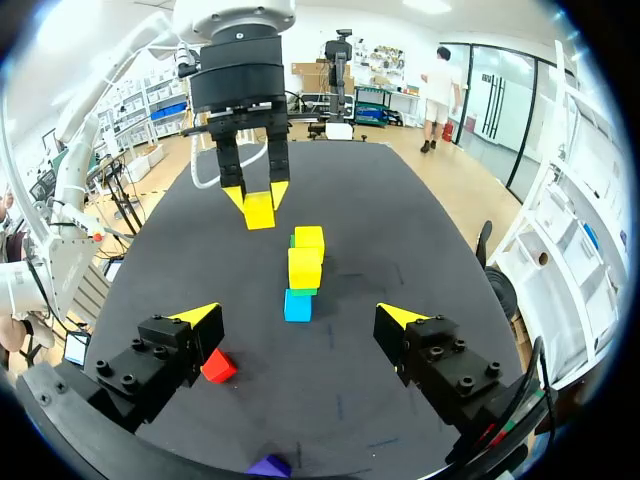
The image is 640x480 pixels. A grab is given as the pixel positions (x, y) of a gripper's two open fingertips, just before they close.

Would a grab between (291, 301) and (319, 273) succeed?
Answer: No

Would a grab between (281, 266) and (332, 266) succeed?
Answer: Yes

